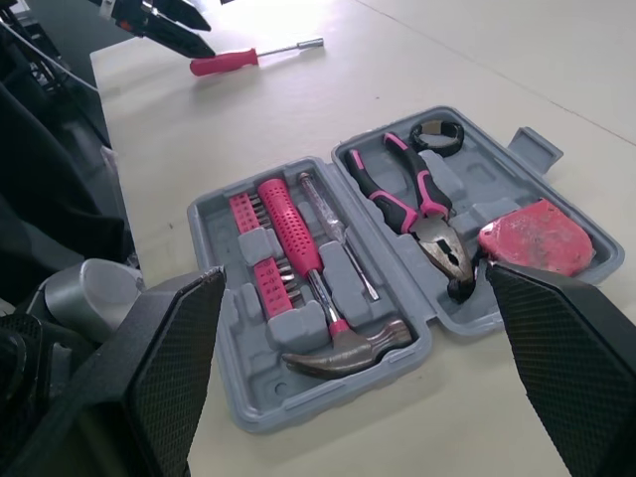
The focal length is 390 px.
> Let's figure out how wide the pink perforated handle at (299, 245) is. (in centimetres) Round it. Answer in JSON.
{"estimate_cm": 2}
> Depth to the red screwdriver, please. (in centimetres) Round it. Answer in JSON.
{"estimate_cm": 51}
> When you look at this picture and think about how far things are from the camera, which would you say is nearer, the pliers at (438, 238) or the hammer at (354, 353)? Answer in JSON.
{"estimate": "hammer"}
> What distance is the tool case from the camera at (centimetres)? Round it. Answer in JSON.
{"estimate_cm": 30}
